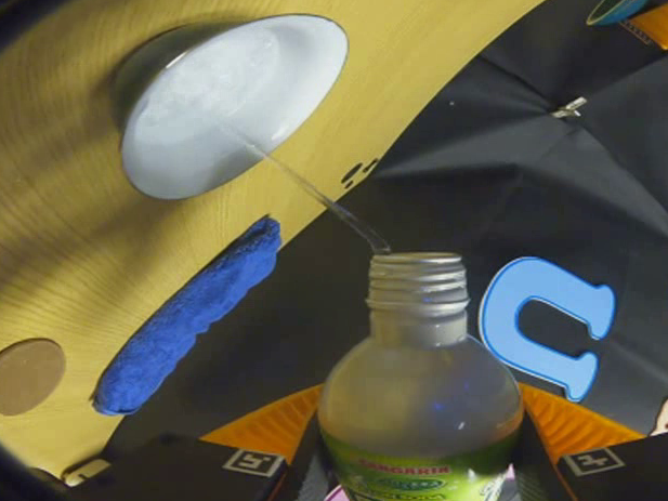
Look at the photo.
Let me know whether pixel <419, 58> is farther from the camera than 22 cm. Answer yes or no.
Yes.

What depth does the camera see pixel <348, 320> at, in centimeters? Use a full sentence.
From where the picture was taken, pixel <348, 320> is about 52.2 cm away.

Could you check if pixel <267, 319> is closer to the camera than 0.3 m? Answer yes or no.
No.

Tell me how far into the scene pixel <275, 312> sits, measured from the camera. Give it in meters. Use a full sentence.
From where the picture was taken, pixel <275, 312> is about 0.536 m away.

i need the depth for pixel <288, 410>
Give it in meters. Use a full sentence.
The camera sees pixel <288, 410> at a depth of 0.110 m.

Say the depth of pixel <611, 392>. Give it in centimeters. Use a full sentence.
The z-distance from the camera to pixel <611, 392> is 46.5 cm.

